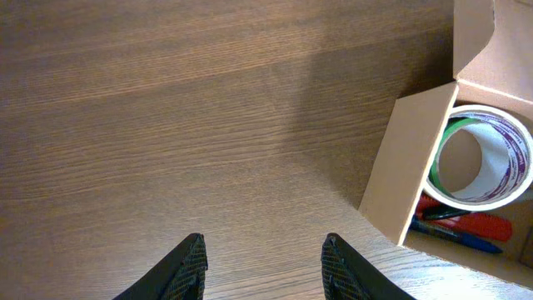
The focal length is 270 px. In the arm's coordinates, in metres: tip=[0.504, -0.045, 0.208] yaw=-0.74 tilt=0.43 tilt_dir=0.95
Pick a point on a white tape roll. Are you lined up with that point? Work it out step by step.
White tape roll: at (504, 178)
Spot straight below the gripper: (276, 174)
Error right in the image ≈ 0.213 m
Error up in the image ≈ 0.005 m
Image right, in the arm's axes = (cos(yaw), sin(yaw)) = (cos(-0.74), sin(-0.74)) = (0.738, -0.674)
Image up, in the arm's axes = (-sin(yaw), cos(yaw)) = (0.674, 0.738)
Move = error right × image right + error up × image up = 0.213 × (0.738, -0.674) + 0.005 × (0.674, 0.738) = (0.161, -0.140) m
New position = tip + move = (0.504, -0.045) + (0.161, -0.140) = (0.665, -0.185) m
Length of the move = √(0.161² + (-0.140)²) = 0.213 m
Lined up (within 0.02 m)? 0.213 ≥ 0.02, so no
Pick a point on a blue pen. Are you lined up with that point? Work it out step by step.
Blue pen: at (463, 238)
Spot straight below the gripper: (276, 174)
Error right in the image ≈ 0.206 m
Error up in the image ≈ -0.067 m
Image right, in the arm's axes = (cos(yaw), sin(yaw)) = (cos(-0.74), sin(-0.74)) = (0.738, -0.674)
Image up, in the arm's axes = (-sin(yaw), cos(yaw)) = (0.674, 0.738)
Move = error right × image right + error up × image up = 0.206 × (0.738, -0.674) + (-0.067) × (0.674, 0.738) = (0.107, -0.188) m
New position = tip + move = (0.504, -0.045) + (0.107, -0.188) = (0.611, -0.233) m
Length of the move = √(0.107² + (-0.188)²) = 0.216 m
Lined up (within 0.02 m)? 0.216 ≥ 0.02, so no
